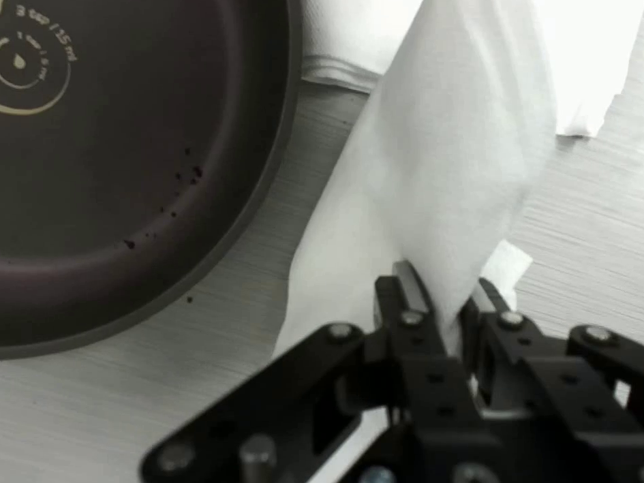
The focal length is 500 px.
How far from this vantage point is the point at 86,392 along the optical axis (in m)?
0.33

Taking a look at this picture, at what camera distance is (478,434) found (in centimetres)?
8.0

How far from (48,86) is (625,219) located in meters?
0.36

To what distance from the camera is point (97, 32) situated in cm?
29.0

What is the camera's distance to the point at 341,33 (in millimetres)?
267

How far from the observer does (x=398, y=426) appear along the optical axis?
94mm

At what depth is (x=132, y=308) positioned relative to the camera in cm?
26.0

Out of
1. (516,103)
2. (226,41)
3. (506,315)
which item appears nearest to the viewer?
(506,315)

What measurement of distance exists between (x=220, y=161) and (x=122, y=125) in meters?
0.06

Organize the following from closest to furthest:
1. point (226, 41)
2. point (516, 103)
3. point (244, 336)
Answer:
point (516, 103) < point (226, 41) < point (244, 336)

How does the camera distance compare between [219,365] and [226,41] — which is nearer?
[226,41]

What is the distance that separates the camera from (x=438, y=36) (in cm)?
16.2

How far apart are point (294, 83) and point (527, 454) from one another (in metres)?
0.20

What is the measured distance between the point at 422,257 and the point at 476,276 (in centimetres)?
1.9

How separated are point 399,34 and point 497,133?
145 mm

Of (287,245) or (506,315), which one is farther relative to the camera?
(287,245)

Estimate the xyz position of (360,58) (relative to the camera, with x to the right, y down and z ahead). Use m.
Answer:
(0.021, -0.099, 0.271)

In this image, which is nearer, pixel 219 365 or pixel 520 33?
pixel 520 33

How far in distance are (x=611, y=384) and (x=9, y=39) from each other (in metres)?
0.34

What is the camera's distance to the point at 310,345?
115mm

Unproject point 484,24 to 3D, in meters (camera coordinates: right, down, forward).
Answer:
(0.050, -0.067, 0.153)

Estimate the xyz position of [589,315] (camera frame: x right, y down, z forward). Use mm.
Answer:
(175, 48, 321)

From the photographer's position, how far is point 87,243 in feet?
1.01
